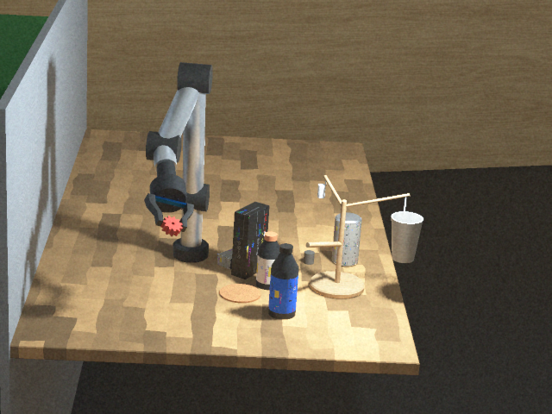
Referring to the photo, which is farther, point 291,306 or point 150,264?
point 150,264

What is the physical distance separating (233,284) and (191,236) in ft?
0.597

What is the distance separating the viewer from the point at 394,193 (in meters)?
6.054

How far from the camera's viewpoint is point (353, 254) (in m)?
3.256

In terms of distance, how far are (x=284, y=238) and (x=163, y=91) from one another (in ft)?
8.473

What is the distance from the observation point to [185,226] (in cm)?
289.9

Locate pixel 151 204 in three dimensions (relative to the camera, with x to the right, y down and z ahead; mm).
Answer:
(-274, -5, 2900)

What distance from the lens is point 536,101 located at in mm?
6406

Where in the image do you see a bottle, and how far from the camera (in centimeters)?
(284, 285), 294.2 centimeters

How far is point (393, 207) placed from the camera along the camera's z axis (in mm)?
5891

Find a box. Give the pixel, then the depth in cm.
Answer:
(248, 238), 312.5 cm

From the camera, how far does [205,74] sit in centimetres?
302.2

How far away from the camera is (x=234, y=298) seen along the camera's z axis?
3050 millimetres

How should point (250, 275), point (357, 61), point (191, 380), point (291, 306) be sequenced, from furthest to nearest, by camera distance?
point (357, 61), point (191, 380), point (250, 275), point (291, 306)

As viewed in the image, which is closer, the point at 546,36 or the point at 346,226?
the point at 346,226

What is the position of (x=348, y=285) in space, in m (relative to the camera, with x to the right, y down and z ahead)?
(0.171, 0.188, 3.131)

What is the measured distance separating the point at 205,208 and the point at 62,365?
87.4 cm

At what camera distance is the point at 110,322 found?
9.550 feet

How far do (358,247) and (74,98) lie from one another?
101.7 centimetres
